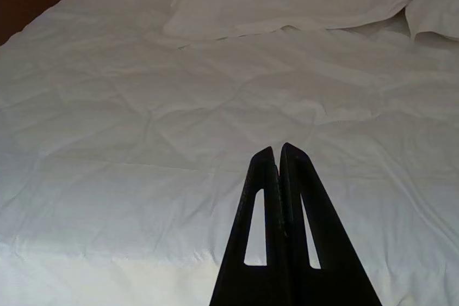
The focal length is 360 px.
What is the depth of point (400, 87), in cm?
72.4
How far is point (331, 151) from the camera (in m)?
0.59
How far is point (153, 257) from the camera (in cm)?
48.5
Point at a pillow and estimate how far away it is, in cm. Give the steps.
Position in the image: (230, 4)
Opposite edges: (172, 6), (404, 6)
Size in pixels = 404 - 172 = 232 px
True size ≈ 59.4 cm
Depth = focal length * true size / size in pixels = 360 * 59.4 / 232 = 92.2 cm
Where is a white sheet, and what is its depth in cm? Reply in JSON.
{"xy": [75, 153], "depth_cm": 60.2}
